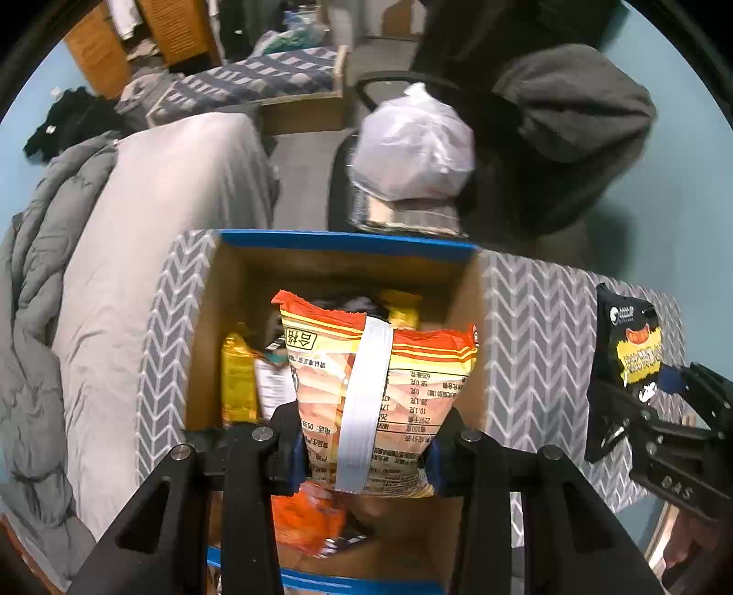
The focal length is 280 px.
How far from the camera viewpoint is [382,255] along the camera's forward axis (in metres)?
0.22

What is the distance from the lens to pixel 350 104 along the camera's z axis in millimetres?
1300

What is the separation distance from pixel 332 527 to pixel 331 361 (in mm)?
173

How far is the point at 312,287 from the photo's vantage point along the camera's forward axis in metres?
0.30

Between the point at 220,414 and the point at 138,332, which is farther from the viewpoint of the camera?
the point at 138,332

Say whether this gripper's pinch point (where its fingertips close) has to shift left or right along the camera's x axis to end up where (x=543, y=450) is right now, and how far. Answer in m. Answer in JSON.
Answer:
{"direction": "right", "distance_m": 0.055}

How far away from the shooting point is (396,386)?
0.07 metres

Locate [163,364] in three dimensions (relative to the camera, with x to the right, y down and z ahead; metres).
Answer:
(-0.247, 0.068, 0.275)

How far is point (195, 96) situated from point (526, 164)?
148.1 centimetres

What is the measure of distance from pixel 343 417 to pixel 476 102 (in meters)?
0.77

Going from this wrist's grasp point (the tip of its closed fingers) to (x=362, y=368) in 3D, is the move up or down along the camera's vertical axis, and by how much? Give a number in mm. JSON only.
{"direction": "up", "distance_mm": 19}

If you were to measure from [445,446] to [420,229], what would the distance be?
481mm

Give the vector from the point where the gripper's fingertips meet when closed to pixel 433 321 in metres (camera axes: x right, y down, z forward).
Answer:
(0.071, -0.022, 0.156)

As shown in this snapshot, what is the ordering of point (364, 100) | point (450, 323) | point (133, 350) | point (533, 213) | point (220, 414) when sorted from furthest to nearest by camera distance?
point (364, 100) → point (133, 350) → point (533, 213) → point (450, 323) → point (220, 414)

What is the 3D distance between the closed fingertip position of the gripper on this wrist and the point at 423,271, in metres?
0.14

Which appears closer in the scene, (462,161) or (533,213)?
(533,213)

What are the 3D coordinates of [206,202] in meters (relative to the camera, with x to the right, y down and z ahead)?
(-0.451, -0.305, 0.665)

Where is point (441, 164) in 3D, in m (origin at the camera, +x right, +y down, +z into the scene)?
(0.144, -0.273, 0.463)

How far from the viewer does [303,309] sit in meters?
0.08

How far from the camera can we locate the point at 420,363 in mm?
75

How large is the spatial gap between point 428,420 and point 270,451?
1.84 inches

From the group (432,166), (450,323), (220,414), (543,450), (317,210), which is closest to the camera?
(543,450)

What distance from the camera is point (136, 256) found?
572 mm

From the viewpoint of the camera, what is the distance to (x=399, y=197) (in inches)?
19.76

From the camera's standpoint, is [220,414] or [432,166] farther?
[432,166]

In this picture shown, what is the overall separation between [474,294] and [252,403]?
0.20 meters

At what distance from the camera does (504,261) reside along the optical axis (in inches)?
12.25
